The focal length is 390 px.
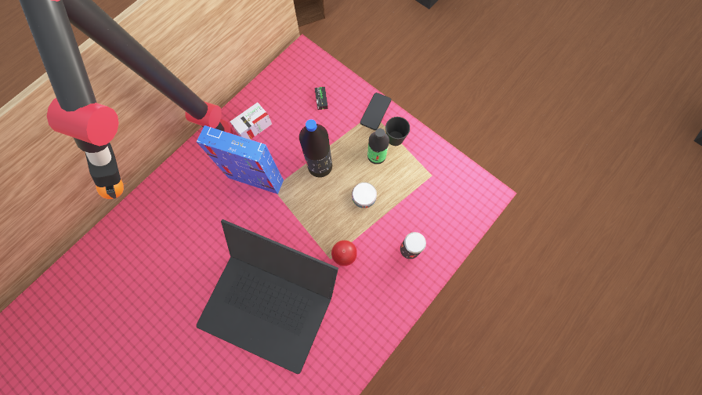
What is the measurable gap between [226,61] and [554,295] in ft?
6.619

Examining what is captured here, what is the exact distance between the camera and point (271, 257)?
3.827ft

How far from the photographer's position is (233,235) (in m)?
1.151

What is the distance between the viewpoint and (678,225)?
7.464 feet

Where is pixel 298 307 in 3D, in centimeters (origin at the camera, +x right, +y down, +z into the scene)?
(-16.4, 34.7, 123.7)

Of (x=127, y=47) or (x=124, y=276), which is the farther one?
(x=124, y=276)

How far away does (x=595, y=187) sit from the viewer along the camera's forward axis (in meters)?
2.346

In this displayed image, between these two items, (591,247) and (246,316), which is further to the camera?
(591,247)

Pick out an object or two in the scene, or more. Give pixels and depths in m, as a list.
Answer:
- cup (397, 130): 1.418 m
- laptop (269, 298): 1.244 m
- box (321, 98): 1.446 m
- can (413, 245): 1.182 m

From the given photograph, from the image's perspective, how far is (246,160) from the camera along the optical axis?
3.620 ft

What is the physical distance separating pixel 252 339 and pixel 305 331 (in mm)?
165

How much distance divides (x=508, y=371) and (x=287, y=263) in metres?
1.524

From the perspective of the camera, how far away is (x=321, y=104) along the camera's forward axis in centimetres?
143.8

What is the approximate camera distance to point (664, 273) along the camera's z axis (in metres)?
2.193

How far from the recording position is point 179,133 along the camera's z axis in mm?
1418

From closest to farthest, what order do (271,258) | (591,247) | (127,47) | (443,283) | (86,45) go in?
(127,47)
(86,45)
(271,258)
(443,283)
(591,247)

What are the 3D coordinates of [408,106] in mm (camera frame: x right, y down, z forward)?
(369, -580, 2516)

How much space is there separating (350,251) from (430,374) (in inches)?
46.83
